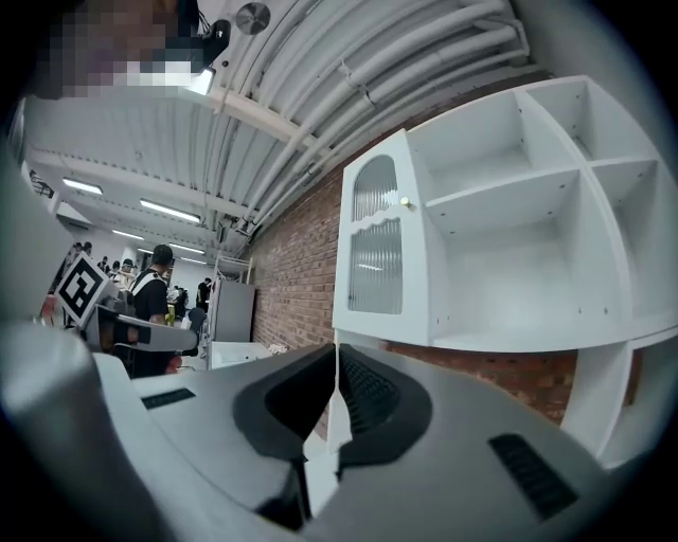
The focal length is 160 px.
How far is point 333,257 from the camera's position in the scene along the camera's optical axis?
1.063m

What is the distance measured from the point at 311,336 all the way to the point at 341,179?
122.5 centimetres

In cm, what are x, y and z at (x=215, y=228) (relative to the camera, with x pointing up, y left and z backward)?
(96.1, 300.0, -324.9)

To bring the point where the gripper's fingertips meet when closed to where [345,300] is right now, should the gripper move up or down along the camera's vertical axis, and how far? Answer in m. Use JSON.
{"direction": "down", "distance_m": 0.044}

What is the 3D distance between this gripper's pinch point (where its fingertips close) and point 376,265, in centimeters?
34.4

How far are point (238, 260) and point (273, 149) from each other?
204.5cm

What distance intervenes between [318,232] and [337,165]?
2.137ft

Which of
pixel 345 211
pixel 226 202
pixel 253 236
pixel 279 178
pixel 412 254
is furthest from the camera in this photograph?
pixel 253 236

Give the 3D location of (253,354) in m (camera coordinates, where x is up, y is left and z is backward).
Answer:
(-0.859, 0.855, -1.369)

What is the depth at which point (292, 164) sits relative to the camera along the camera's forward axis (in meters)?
1.465

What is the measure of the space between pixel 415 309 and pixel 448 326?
21.4cm

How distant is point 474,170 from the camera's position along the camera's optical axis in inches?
17.04

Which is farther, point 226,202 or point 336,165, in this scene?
point 226,202

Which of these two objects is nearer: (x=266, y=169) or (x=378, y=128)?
(x=378, y=128)

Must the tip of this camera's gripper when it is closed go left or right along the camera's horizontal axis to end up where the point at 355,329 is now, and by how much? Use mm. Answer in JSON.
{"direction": "right", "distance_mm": 50}

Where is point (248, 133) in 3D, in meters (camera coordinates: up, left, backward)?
(1.393, 0.948, -1.238)

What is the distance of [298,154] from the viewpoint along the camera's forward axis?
4.401 ft

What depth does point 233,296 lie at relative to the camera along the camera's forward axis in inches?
75.68

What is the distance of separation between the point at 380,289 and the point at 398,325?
0.339ft

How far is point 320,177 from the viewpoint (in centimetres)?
148.0

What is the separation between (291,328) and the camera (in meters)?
1.298

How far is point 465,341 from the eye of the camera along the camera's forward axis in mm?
245

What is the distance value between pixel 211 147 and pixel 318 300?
2.137 m

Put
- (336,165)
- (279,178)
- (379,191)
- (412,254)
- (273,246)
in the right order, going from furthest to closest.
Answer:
(273,246) → (279,178) → (336,165) → (379,191) → (412,254)

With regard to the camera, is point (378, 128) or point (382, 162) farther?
point (378, 128)

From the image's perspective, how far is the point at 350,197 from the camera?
22.01 inches

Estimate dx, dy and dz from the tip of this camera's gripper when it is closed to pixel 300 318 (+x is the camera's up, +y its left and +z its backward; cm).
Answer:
(-35.0, 30.9, -112.4)
